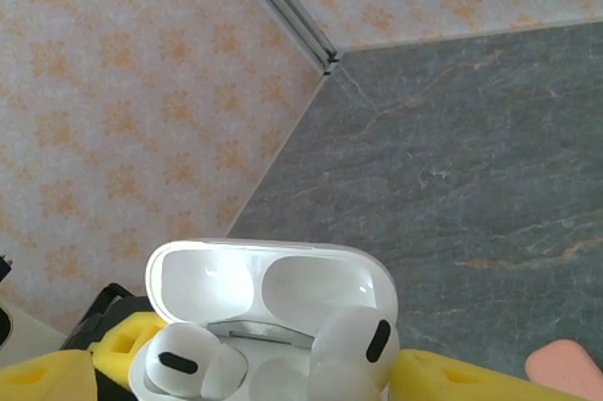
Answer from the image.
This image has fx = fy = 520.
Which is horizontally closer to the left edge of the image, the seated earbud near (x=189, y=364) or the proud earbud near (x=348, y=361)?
The seated earbud
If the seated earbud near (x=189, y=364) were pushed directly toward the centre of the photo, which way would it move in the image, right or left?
Right
